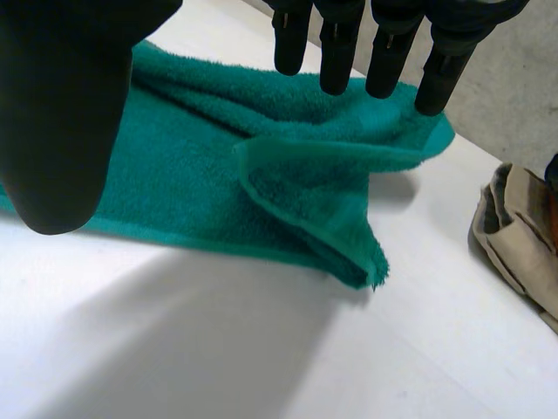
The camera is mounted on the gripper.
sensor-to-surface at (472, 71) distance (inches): 26
